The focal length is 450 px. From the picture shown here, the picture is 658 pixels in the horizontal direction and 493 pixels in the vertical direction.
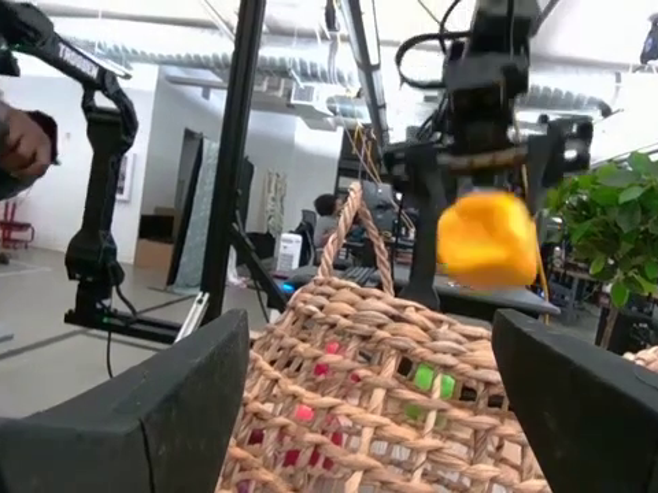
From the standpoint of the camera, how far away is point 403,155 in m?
0.451

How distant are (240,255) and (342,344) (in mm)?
579

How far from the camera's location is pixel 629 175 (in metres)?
0.548

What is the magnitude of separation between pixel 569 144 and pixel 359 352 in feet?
0.965

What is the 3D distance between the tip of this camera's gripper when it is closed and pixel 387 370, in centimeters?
11.8

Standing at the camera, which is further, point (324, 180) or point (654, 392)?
point (324, 180)

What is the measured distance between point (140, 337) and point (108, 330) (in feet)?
0.221

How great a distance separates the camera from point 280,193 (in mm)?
5676

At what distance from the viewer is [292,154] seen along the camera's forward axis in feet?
18.408

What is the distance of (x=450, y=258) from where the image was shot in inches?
14.30

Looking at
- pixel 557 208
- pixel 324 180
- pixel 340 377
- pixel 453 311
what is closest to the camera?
pixel 340 377

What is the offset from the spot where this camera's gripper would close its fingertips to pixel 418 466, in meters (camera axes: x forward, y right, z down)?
(0.084, 0.027, 0.076)

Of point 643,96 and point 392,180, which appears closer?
point 392,180

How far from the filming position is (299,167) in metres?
5.615

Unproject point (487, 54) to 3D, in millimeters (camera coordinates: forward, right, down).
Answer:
(401, 143, -174)

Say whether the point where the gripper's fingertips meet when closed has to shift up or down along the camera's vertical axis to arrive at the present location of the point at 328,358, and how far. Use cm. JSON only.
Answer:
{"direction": "down", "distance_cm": 3.8}

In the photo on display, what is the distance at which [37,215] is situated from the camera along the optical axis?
214.47 inches

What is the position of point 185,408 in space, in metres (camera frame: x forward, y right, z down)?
(0.071, -0.023, 0.026)

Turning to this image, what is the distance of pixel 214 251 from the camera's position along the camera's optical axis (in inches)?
30.67

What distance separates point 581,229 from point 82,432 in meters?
0.668

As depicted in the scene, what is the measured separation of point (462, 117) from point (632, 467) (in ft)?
1.261

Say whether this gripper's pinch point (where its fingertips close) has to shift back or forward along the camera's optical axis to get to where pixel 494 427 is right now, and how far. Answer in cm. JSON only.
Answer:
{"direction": "forward", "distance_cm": 9.0}

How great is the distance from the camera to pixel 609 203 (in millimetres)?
556

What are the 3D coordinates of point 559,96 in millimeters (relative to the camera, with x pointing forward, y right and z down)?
(4620, 2416, -1570)

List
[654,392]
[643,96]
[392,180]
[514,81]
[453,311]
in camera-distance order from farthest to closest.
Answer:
1. [643,96]
2. [453,311]
3. [392,180]
4. [514,81]
5. [654,392]

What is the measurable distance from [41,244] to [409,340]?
6336mm

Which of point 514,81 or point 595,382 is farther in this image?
point 514,81
